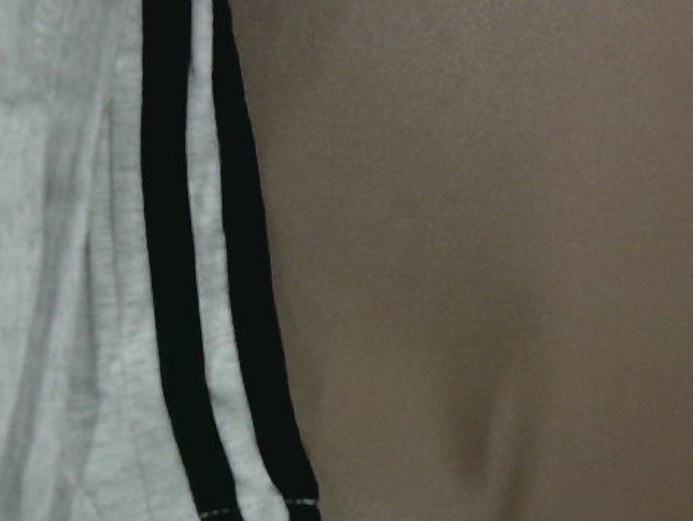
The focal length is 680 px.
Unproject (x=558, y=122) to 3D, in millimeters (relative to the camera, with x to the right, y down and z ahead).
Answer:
(57, -37, 189)

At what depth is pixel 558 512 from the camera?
0.192 metres

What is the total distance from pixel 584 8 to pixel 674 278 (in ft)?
0.259

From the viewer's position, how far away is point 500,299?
188mm

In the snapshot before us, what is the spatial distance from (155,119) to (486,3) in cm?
9.3

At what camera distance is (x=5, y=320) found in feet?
0.537

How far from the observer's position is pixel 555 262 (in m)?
0.190

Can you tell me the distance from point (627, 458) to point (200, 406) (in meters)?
0.119

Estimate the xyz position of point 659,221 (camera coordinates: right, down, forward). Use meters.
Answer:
(0.087, -0.011, 0.195)

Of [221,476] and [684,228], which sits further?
[684,228]

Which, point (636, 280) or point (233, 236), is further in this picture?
point (636, 280)

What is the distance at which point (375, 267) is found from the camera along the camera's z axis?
0.595 ft

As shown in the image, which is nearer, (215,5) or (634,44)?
(215,5)

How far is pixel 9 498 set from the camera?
0.166m

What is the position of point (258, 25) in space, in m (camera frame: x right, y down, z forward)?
(-0.023, -0.060, 0.173)

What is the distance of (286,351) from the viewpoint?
17.8cm

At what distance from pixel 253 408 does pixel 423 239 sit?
6.3 cm

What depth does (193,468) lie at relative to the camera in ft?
0.563

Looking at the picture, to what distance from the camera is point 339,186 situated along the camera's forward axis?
17.9cm
